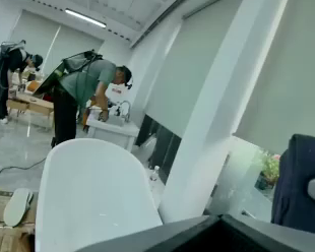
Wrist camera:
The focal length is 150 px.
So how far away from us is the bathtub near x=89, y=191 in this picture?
~129.5cm.
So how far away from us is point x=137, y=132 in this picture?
~175.9cm.
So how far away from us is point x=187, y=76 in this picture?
~152.5cm.
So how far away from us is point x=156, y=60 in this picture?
~238.9cm.
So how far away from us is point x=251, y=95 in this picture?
~74.3cm.
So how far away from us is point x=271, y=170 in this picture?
~72.8cm.
